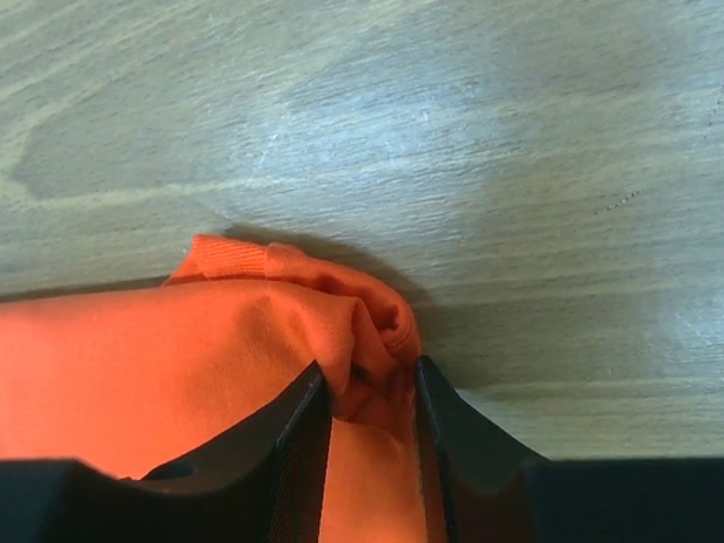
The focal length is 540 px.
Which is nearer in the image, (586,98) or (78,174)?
(586,98)

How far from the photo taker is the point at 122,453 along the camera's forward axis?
7.39 inches

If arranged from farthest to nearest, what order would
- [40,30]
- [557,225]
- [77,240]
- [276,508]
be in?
[77,240]
[40,30]
[557,225]
[276,508]

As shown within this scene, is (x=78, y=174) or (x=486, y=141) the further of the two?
(x=78, y=174)

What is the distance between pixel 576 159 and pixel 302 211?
2.82 inches

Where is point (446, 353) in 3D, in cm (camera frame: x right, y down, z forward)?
(2.3, 2.2, 14.6)

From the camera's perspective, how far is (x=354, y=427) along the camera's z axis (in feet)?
0.491

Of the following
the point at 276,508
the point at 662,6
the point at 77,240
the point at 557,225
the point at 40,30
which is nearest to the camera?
the point at 276,508

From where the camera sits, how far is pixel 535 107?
11.9 centimetres

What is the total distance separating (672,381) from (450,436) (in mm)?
72

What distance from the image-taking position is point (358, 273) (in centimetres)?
14.5

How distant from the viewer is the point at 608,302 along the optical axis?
12.6cm

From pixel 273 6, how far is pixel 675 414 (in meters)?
0.142

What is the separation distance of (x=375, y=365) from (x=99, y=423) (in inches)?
4.27

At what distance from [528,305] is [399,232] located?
0.038 meters

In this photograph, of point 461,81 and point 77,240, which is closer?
point 461,81

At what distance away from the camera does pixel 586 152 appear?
11.8 centimetres

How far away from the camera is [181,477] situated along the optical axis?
0.070 meters

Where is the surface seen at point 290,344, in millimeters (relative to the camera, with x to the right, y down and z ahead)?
(-20, 20, 150)

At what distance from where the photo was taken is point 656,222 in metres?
0.117

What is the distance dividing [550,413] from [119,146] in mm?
146

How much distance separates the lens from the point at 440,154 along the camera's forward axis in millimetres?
131

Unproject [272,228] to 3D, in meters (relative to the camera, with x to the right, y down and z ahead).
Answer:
(-0.025, -0.012, 0.155)
